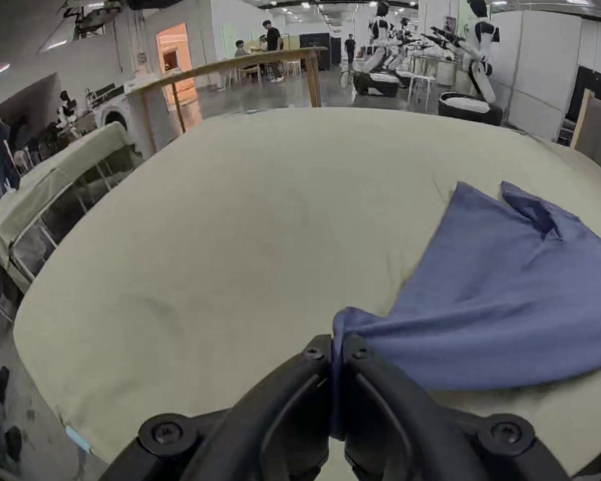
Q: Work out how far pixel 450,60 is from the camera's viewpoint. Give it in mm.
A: Roughly 2322 millimetres
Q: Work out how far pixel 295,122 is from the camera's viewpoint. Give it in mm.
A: Roughly 756 millimetres
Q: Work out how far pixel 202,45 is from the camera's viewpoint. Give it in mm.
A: Roughly 4553 millimetres
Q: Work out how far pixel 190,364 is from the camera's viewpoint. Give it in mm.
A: Roughly 216 millimetres
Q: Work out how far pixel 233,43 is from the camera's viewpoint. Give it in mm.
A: Roughly 4882 millimetres
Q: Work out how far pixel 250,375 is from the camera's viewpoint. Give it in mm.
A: Roughly 203 millimetres
